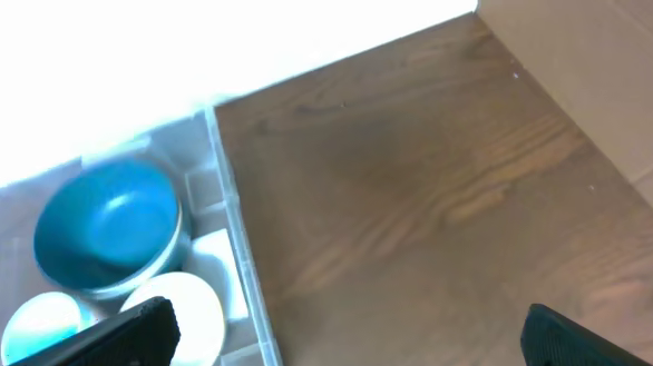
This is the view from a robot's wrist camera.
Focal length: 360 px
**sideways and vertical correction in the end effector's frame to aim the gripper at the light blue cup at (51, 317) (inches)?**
left 12.0 in, down 7.7 in

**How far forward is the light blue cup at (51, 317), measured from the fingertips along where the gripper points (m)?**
approx. 0.213 m

